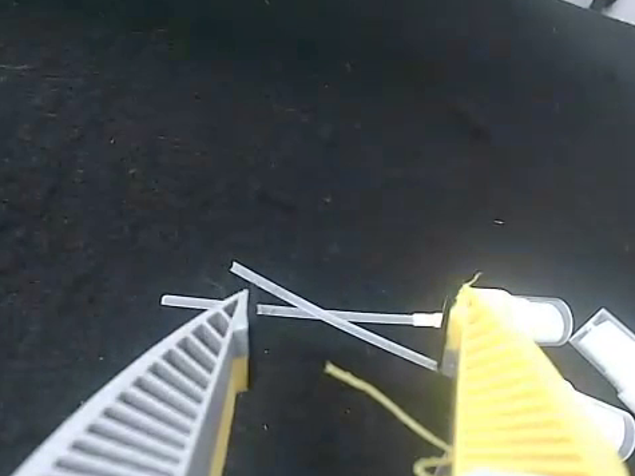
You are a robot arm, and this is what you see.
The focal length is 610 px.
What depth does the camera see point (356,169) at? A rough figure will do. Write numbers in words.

Twenty-five centimetres.

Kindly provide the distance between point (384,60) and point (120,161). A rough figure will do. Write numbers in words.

Fourteen centimetres.

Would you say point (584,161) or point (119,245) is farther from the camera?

Point (584,161).

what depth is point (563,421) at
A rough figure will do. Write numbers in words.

Nine centimetres.

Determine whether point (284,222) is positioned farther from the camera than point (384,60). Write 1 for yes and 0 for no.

0

